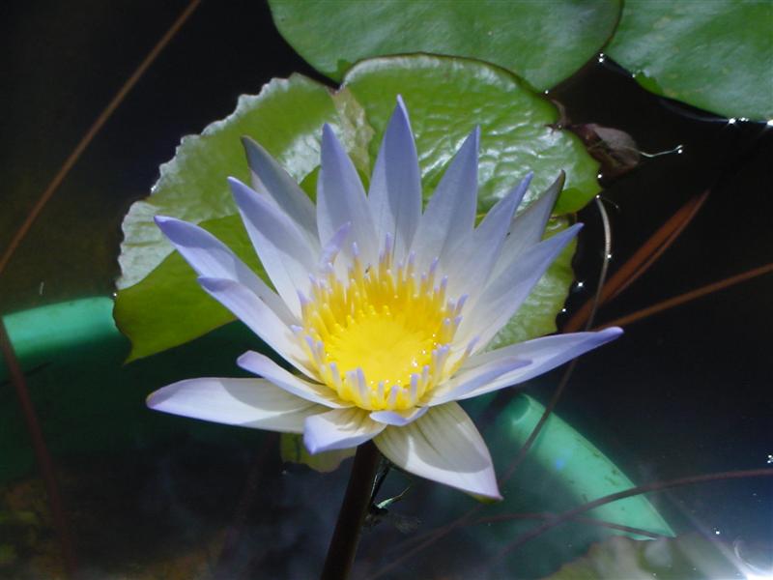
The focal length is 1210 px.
When you look at this photo, can you tell me which of the two, the yellow flower center or the green lily pad near (297,149), is positioned farther away from the camera that took it?
green lily pad
What's the camera's distance to the water lily flower? (Unit: m)
0.345
will need to grip the water lily flower, how wide is it
(Unit: m)
0.114
How wide is the yellow flower center, so I know how far to open the claw? (Unit: m)
0.044
depth of the pointed white petal near (235,403)
(Unit: m)
0.309
